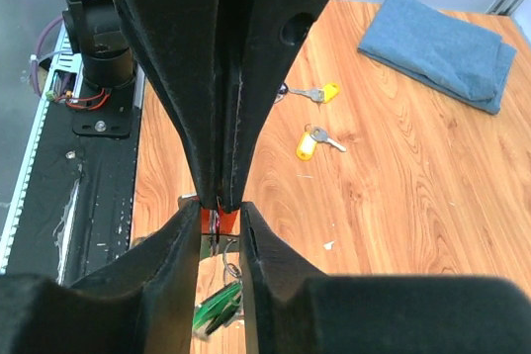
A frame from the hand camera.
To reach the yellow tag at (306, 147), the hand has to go right.
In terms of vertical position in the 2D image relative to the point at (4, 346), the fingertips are further up.
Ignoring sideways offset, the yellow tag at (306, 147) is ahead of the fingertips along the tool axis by 10.5 inches.
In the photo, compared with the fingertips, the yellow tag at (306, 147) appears higher.
